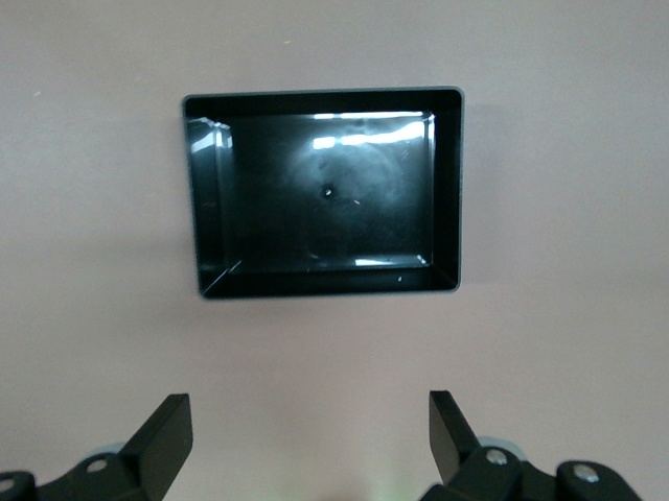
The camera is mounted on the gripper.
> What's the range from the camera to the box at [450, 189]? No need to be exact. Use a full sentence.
The range from the camera to the box at [450, 189] is 51 cm.
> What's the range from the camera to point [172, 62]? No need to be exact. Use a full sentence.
The range from the camera to point [172, 62] is 53 cm.
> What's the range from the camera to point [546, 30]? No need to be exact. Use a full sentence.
The range from the camera to point [546, 30] is 52 cm.
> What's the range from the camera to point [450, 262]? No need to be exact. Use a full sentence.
The range from the camera to point [450, 262] is 53 cm.
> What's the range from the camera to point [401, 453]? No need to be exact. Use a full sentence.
The range from the camera to point [401, 453] is 64 cm.
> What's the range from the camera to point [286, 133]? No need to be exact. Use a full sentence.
The range from the camera to point [286, 133] is 55 cm.
